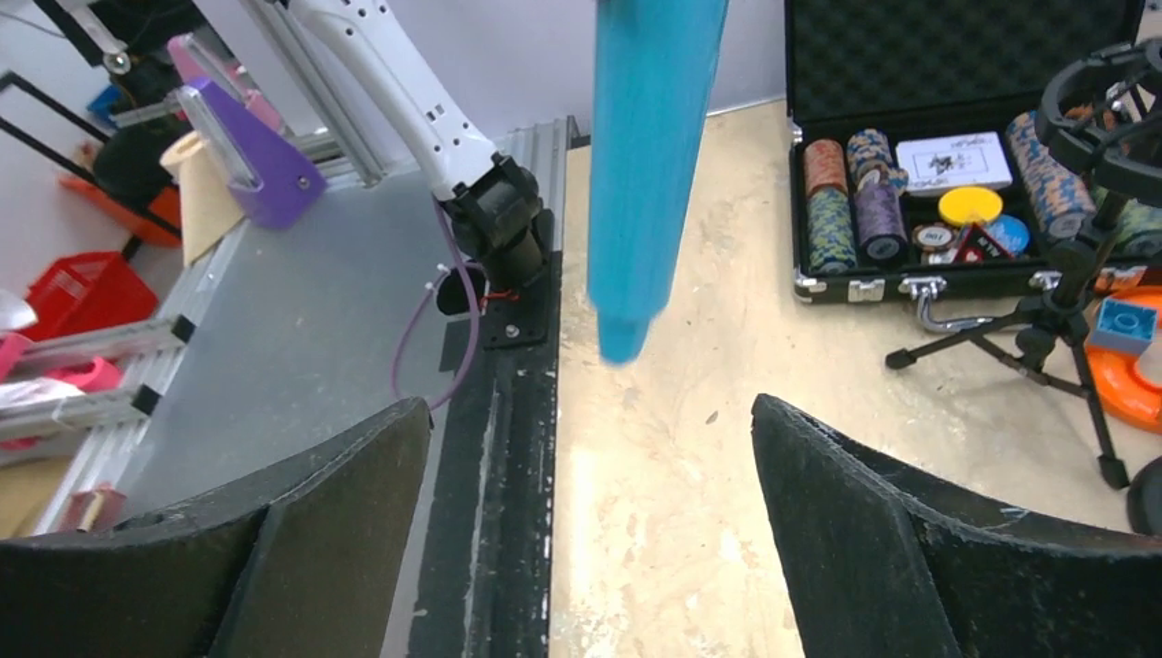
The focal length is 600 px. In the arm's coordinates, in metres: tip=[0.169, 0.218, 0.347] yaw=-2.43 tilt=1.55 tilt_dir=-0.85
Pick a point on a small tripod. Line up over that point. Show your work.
Small tripod: at (1062, 309)
Where the gripper would land: below the image
Offset right in the image ≈ 0.261 m
Offset up in the image ≈ 0.188 m
Image right, in the arm's axes = (cos(yaw), sin(yaw)) = (cos(-2.43), sin(-2.43)) = (-0.757, -0.653)
Image up, in the arm's axes = (-sin(yaw), cos(yaw)) = (0.653, -0.757)
Move = offset right × image right + offset up × image up = 0.261 × (-0.757, -0.653) + 0.188 × (0.653, -0.757) = (-0.075, -0.313) m
Target = tip + move = (0.169, 0.218) + (-0.075, -0.313) = (0.094, -0.095) m
Length of the move = √((-0.075)² + (-0.313)²) = 0.322 m
Lined up before the move (within 0.02 m)? 0.322 ≥ 0.02, so no
